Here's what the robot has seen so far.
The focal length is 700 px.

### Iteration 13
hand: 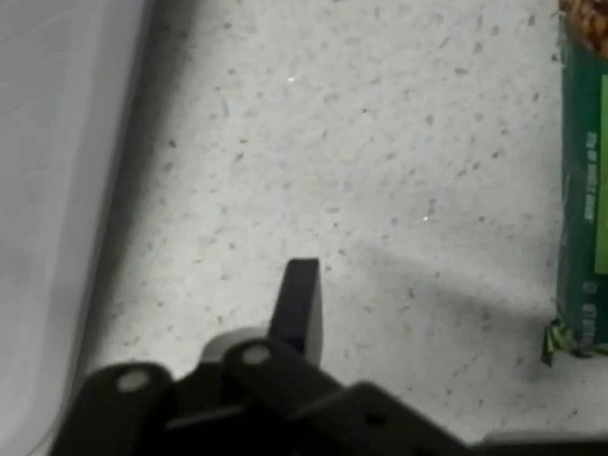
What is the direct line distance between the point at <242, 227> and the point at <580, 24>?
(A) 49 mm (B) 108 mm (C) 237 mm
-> B
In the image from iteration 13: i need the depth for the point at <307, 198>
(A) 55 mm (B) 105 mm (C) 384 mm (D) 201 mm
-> D
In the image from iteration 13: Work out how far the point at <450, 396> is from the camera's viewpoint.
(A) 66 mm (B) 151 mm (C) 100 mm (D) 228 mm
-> D

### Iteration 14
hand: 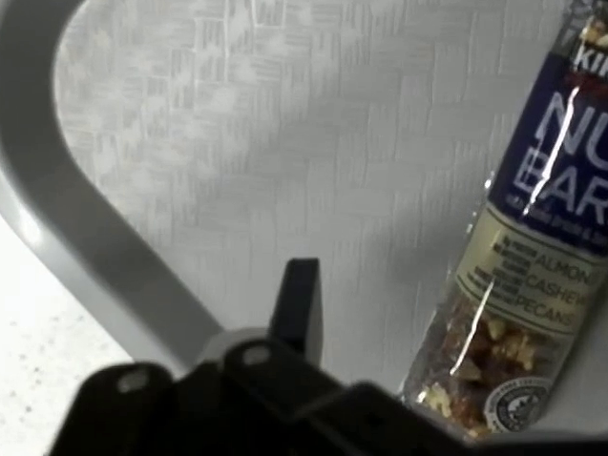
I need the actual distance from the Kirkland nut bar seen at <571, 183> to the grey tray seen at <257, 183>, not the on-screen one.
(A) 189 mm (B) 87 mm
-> B
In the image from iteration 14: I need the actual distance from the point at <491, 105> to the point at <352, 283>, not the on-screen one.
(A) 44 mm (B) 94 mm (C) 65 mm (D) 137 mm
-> C

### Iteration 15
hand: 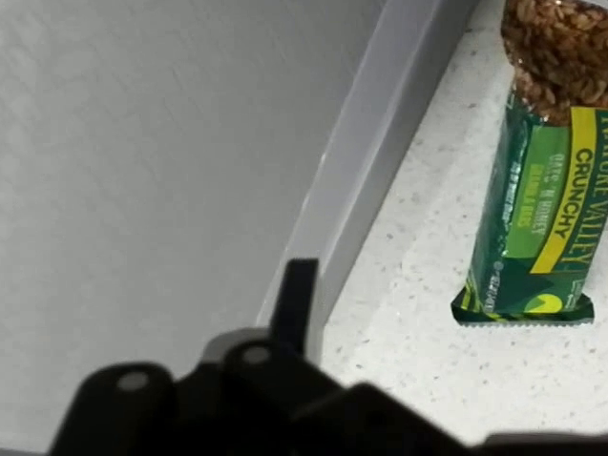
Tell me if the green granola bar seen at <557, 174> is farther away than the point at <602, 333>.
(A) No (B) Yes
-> A
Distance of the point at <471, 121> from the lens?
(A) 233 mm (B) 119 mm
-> A
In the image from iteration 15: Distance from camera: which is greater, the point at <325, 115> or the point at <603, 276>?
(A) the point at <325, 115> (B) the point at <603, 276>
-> B
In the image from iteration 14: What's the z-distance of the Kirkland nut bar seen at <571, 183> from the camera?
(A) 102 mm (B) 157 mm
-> B
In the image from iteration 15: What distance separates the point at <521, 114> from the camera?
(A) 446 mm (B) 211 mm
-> B
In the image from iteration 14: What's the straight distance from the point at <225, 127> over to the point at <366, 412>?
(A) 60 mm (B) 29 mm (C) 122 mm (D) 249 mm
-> C
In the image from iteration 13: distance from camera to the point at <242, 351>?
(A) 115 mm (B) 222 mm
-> A
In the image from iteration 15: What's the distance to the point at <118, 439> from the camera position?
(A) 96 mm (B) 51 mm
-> A
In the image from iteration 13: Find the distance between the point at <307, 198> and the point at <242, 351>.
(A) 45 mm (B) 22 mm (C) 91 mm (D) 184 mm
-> C
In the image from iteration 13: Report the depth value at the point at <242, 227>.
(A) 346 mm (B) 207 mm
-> B
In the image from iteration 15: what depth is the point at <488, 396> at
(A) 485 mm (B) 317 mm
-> B
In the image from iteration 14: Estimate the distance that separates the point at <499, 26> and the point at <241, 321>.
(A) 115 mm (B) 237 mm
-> A
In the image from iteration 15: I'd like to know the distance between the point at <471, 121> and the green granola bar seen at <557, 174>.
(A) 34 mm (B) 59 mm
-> A
